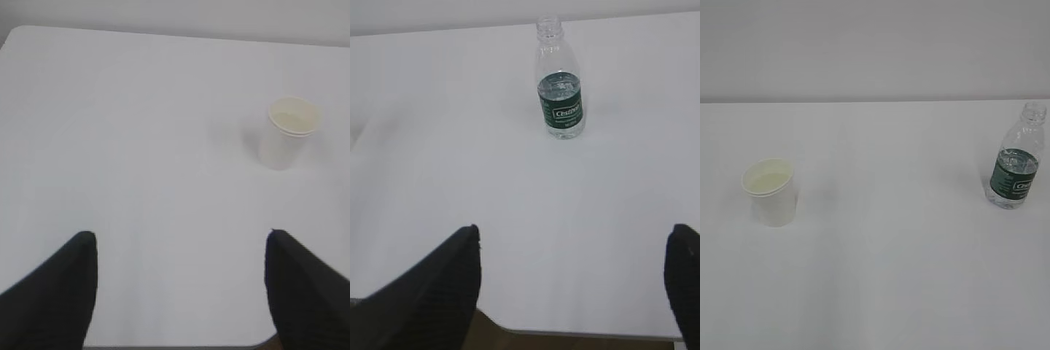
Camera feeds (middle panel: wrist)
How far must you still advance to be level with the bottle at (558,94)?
35.6 centimetres
